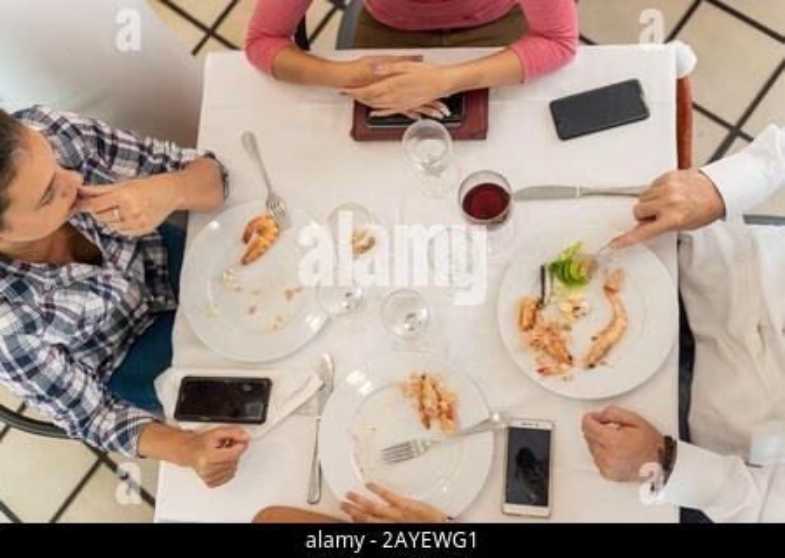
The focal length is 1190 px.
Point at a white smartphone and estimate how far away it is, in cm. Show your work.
Position in the image: (529, 468)
Opposite edges: (525, 515), (531, 421)
Size in pixels = sqrt((531 - 525)**2 + (515 - 421)**2) = 94 px
Actual size ~ 13.6 cm
Depth = focal length * actual size / size in pixels = 1190 * 13.6 / 94 = 172.2 cm
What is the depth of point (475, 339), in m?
1.782
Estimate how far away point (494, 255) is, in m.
1.818
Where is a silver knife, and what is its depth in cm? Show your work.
Position in the image: (320, 407)
Opposite edges: (313, 503), (327, 353)
Size in pixels = sqrt((327 - 313)**2 + (503 - 353)**2) = 151 px
Actual size ~ 22.7 cm
Depth = focal length * actual size / size in pixels = 1190 * 22.7 / 151 = 178.9 cm
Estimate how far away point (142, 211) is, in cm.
184.4
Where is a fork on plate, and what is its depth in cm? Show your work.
Position in the image: (433, 442)
Opposite edges: (382, 457), (506, 419)
Size in pixels = sqrt((506 - 382)**2 + (457 - 419)**2) = 130 px
Actual size ~ 19.0 cm
Depth = focal length * actual size / size in pixels = 1190 * 19.0 / 130 = 173.9 cm
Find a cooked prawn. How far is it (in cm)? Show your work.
Position in the image: (613, 325)
Opposite edges: (593, 367), (621, 271)
Size in pixels = sqrt((621 - 593)**2 + (367 - 271)**2) = 100 px
Actual size ~ 14.6 cm
Depth = focal length * actual size / size in pixels = 1190 * 14.6 / 100 = 173.7 cm
